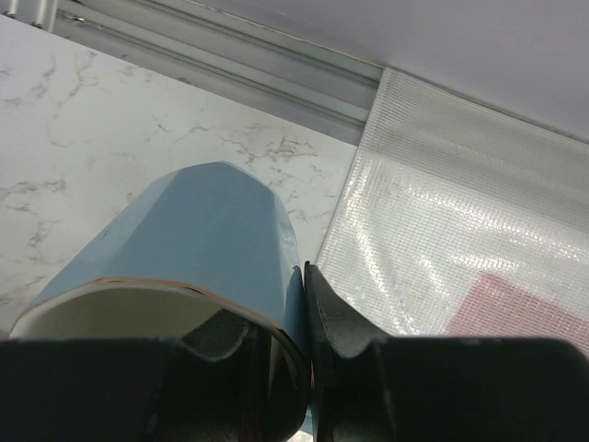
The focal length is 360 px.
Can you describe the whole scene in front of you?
I see a light blue cup at my black gripper, above a white surface with grey marble-like veins. To the right is a clear, mesh-textured sheet or pouch with a pink patch. Silver metal rails run along the top left, beside a plain pale surface.
What is the depth value of the point at (78, 105)? Measure in centimeters. Number only.
31.9
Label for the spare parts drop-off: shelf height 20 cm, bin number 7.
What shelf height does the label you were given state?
The label gives a shelf height of 20 cm.
From where this photo was taken, how far away is the light blue cup at (202, 230)? Measure in centimeters. Number only.
12.0
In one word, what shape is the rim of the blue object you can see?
Round
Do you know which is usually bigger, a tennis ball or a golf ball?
A tennis ball is usually bigger than a golf ball.
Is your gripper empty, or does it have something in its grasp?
It has something in its grasp.
Depth of the point at (155, 82) from the viewer? Measure in centimeters. Number only.
30.4
